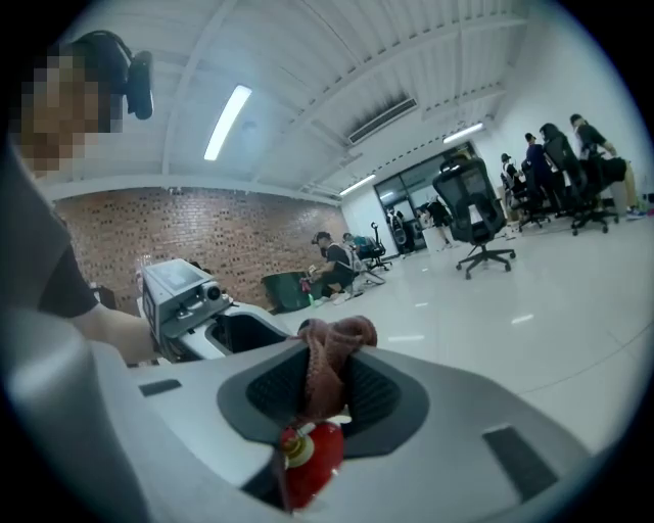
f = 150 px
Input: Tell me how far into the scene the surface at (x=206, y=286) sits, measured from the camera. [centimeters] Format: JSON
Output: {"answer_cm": 16.1}
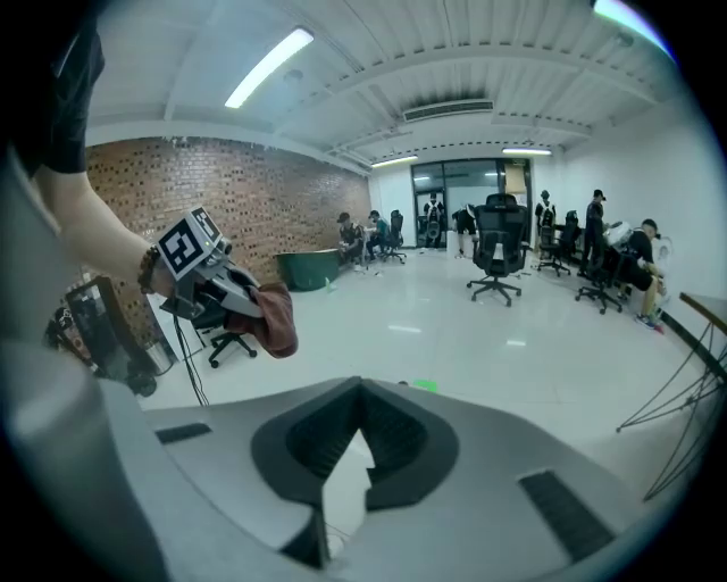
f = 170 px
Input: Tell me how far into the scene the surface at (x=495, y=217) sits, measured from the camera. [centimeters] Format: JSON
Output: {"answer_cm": 133.2}
